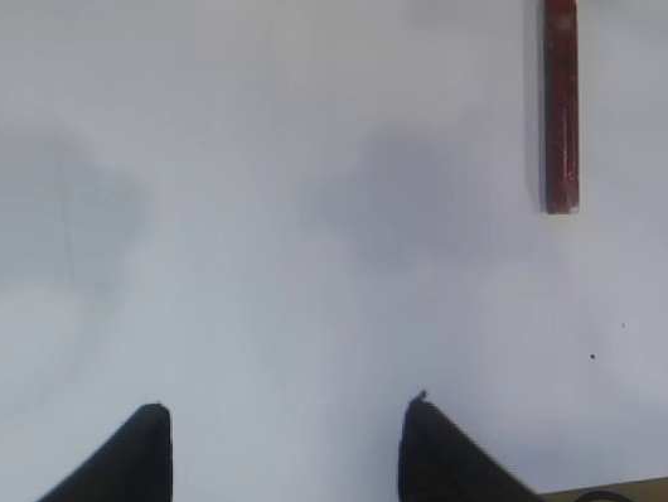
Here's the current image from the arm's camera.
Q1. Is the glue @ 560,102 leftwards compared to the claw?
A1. nope

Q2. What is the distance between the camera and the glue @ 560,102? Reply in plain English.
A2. Estimated at 29.5 centimetres.

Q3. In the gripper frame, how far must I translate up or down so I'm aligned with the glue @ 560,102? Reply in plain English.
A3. About 4.6 centimetres up.

